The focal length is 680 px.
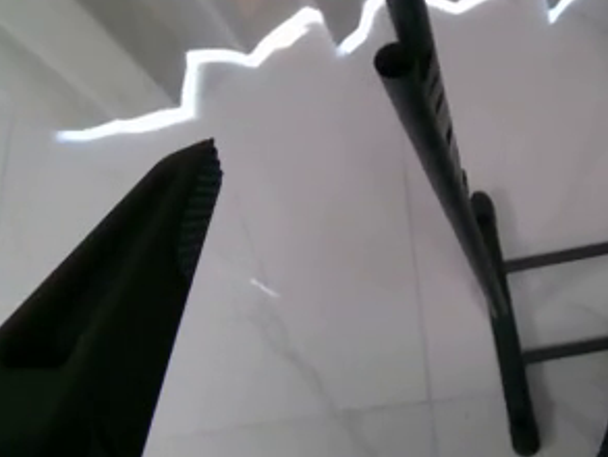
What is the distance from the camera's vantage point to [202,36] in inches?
49.57

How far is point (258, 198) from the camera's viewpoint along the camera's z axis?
3.867 feet

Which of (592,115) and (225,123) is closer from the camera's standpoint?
(592,115)

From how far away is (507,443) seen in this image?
3.094 ft

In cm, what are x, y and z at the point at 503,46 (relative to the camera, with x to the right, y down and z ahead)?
(34.6, -31.6, 112.0)

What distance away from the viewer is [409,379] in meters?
1.014

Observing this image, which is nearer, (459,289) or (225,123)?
(459,289)

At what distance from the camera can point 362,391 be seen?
1.031 m

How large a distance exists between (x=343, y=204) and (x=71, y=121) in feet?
1.793

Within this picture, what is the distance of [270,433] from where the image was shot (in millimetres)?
1053

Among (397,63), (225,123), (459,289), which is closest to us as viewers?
(397,63)

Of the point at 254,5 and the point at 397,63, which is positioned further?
the point at 254,5

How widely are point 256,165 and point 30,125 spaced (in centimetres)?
45.5

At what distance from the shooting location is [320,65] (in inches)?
47.90

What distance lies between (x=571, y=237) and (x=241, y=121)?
60.8 cm

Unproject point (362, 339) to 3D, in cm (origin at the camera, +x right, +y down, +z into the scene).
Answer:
(9.3, 17.1, 105.5)

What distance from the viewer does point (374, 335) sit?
3.444ft

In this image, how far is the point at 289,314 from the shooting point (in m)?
1.102

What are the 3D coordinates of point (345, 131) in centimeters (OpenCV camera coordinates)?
(7.4, -16.7, 116.5)

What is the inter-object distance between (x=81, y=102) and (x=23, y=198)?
198 mm

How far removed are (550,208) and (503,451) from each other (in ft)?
1.218

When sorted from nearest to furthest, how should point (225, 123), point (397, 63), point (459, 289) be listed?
point (397, 63) < point (459, 289) < point (225, 123)

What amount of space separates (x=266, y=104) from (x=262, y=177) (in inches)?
5.50
